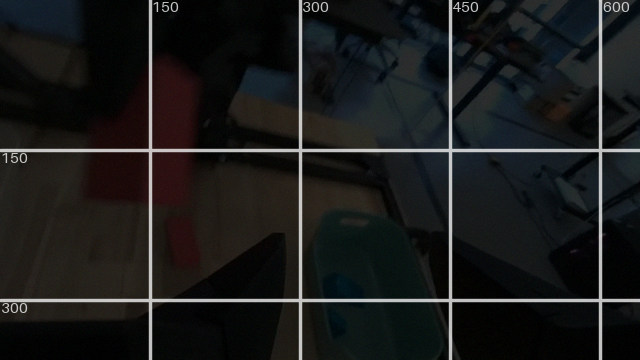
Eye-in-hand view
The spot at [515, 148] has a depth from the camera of 3712 millimetres.
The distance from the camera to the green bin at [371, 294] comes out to 524 millimetres.
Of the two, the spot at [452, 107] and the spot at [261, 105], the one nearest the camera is the spot at [261, 105].
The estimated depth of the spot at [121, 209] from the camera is 439 millimetres.
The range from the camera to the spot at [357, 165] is 706 millimetres.
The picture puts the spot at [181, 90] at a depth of 160 millimetres.
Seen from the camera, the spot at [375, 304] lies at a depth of 516 millimetres.
